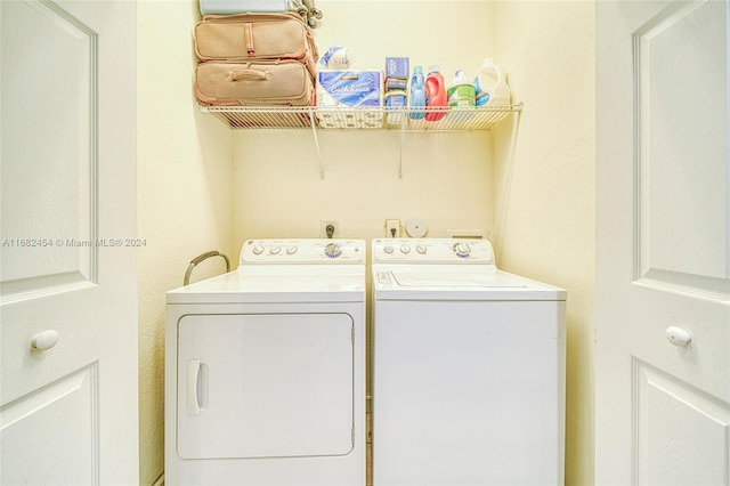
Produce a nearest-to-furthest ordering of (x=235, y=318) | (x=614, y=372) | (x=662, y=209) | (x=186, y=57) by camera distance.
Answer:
1. (x=662, y=209)
2. (x=614, y=372)
3. (x=235, y=318)
4. (x=186, y=57)

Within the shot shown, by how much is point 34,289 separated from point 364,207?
1.43m

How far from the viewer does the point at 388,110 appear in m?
1.47

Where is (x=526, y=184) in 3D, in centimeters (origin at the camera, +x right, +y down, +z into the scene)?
(73, -26, 139)

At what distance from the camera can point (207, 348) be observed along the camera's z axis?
3.20 ft

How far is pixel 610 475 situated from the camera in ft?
2.50

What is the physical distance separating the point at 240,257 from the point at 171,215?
50 cm

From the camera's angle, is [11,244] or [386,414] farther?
[386,414]

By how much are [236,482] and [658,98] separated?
4.93 ft

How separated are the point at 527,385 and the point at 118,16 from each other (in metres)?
1.47

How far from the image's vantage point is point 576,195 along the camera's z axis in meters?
1.05

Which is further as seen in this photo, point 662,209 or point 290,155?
point 290,155

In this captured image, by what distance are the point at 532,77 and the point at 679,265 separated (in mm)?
1050

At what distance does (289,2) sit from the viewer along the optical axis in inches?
55.9

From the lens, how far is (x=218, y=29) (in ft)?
4.56

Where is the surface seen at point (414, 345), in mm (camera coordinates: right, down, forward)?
(159, 327, 988)

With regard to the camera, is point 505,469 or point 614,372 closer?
point 614,372

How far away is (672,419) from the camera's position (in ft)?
2.05

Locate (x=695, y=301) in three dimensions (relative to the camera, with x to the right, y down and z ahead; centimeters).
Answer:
(60, 11, 56)

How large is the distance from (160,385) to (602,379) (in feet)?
4.70

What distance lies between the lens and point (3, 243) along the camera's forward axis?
0.49 meters

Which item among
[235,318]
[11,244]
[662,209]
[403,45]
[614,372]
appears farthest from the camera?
[403,45]

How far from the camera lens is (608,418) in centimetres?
77
